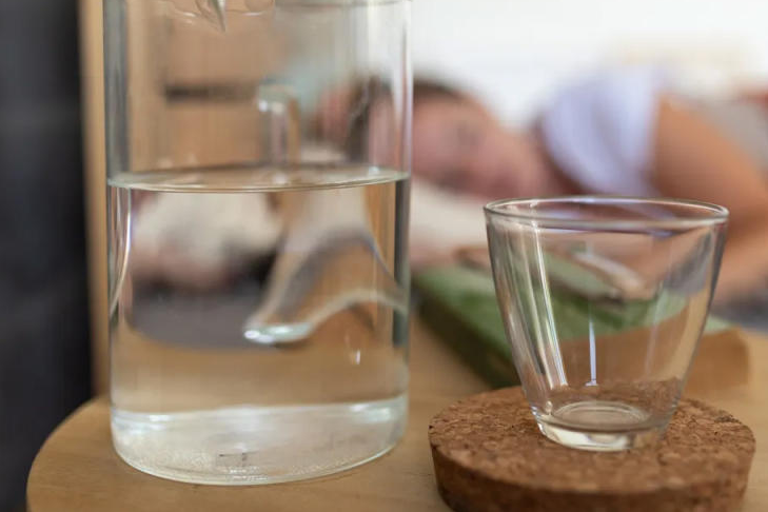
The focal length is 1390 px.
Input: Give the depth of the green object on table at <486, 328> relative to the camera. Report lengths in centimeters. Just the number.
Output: 56.9
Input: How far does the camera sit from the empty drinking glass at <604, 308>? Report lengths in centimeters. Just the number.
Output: 42.9
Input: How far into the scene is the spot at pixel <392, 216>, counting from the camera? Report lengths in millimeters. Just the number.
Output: 505
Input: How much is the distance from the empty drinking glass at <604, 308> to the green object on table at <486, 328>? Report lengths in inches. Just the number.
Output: 5.7
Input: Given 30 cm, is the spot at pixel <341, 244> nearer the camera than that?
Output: no
